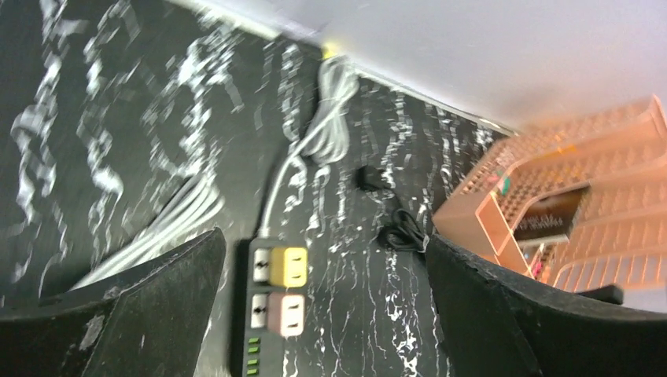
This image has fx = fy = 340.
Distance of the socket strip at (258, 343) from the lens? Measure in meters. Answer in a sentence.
The camera sees the socket strip at (258, 343) at a depth of 0.367 m.
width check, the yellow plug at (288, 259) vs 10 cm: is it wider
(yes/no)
No.
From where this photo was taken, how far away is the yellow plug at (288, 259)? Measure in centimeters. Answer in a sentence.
The camera is separated from the yellow plug at (288, 259) by 35.1 cm.
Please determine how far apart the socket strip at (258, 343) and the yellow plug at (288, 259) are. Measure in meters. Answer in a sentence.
The yellow plug at (288, 259) lies at a distance from the socket strip at (258, 343) of about 0.102 m.
